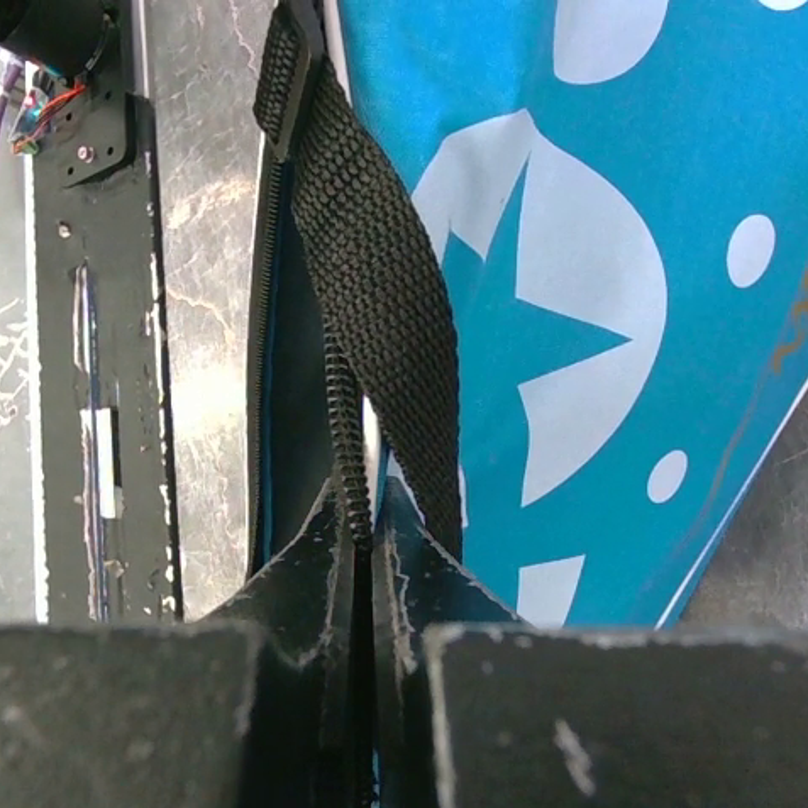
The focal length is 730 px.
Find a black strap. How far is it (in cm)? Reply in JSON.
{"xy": [370, 261], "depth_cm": 10.7}
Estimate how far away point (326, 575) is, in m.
0.09
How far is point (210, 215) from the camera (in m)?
0.44
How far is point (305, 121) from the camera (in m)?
0.11
